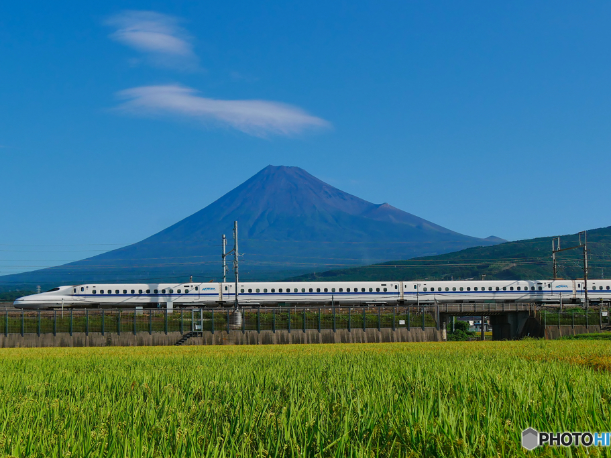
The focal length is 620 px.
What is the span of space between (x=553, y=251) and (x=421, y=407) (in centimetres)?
7364

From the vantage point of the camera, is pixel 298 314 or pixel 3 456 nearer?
pixel 3 456

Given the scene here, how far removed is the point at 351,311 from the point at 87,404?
49599 millimetres

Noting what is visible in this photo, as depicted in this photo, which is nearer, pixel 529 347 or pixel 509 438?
pixel 509 438

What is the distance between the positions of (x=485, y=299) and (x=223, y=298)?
3349cm

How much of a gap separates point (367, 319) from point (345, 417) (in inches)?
1843

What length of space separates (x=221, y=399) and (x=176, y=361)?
12489 mm

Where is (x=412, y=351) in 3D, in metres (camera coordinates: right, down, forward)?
(5.32, 6.06, 30.68)

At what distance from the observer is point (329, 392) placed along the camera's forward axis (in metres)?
11.3

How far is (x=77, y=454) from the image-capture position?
21.6 ft

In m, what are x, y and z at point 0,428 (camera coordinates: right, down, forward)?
(-4.08, 2.67, 8.18)

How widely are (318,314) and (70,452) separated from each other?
46.2 metres

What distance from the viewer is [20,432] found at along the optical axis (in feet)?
24.4

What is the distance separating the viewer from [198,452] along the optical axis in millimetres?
6638

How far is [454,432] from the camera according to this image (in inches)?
293

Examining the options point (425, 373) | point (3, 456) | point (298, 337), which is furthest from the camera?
point (298, 337)

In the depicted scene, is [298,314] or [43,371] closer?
[43,371]

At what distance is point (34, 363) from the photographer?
72.6 feet

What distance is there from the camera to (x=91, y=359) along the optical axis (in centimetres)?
2356

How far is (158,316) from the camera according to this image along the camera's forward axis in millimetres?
52649

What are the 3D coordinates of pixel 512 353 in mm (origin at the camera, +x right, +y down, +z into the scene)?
(8679, 5232, 25983)

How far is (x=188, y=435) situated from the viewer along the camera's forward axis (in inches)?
281

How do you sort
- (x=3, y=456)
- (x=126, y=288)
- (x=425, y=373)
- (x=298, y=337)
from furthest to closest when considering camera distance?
(x=126, y=288), (x=298, y=337), (x=425, y=373), (x=3, y=456)
